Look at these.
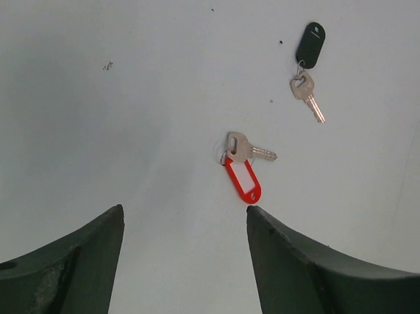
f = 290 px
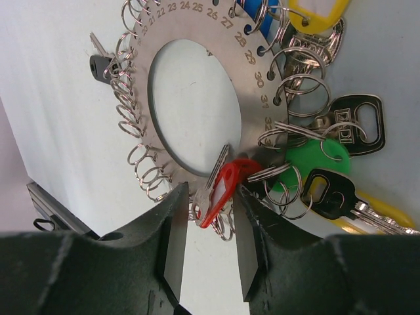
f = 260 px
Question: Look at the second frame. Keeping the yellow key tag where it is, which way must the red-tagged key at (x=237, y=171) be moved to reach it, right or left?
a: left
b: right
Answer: b

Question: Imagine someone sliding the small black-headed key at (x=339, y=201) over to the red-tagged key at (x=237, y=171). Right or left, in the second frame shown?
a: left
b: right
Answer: a

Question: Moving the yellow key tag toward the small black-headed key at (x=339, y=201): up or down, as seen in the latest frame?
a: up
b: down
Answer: b

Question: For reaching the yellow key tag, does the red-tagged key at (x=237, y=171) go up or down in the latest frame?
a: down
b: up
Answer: b

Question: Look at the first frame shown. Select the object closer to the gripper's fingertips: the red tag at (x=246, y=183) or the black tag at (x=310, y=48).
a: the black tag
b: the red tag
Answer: b

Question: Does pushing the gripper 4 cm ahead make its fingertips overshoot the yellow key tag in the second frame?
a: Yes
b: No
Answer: a

